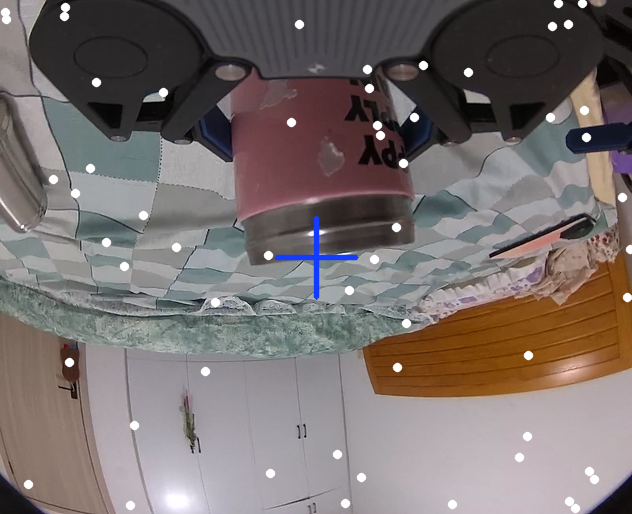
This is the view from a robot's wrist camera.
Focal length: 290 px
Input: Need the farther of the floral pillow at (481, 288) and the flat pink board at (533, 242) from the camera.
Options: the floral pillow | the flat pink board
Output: the floral pillow
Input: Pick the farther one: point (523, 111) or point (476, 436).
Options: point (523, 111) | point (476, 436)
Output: point (476, 436)
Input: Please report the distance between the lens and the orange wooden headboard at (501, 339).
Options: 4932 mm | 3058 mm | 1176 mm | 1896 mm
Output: 1176 mm
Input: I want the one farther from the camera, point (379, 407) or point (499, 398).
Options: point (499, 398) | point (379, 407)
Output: point (379, 407)
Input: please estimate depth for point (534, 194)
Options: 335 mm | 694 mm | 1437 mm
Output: 335 mm
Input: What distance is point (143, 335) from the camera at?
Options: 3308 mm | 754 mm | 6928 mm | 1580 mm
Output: 754 mm
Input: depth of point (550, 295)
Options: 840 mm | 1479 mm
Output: 840 mm
